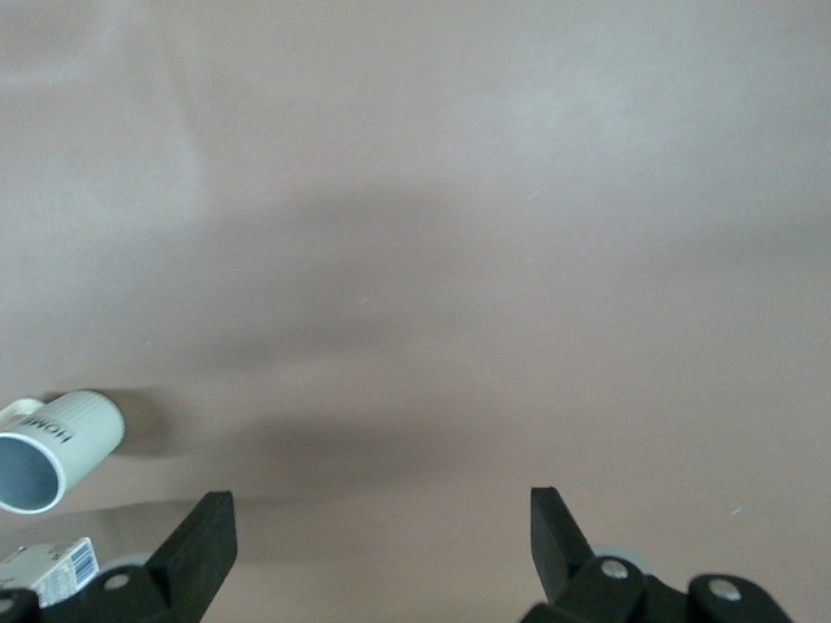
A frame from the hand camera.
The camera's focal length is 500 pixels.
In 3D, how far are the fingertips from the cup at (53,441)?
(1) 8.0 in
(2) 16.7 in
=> (2)
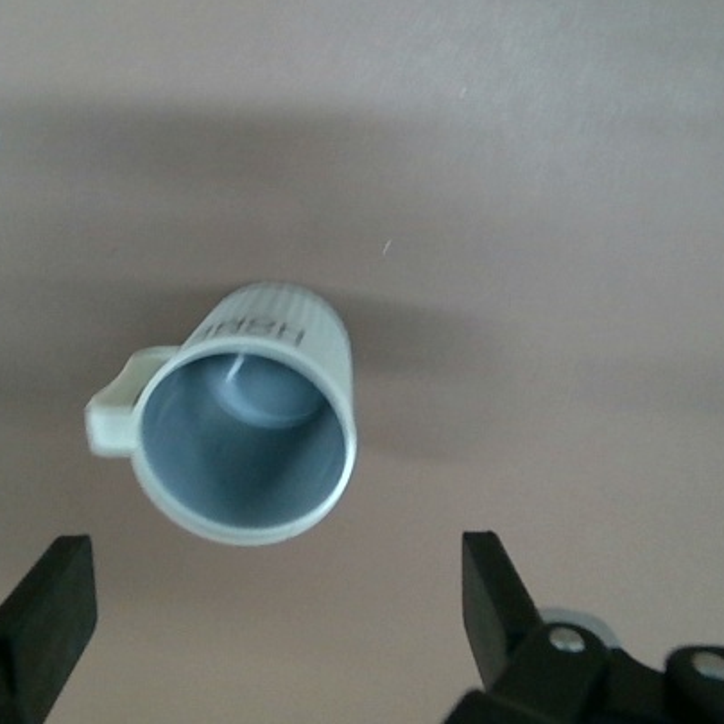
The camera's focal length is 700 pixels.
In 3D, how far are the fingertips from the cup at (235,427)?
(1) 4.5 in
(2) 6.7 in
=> (2)
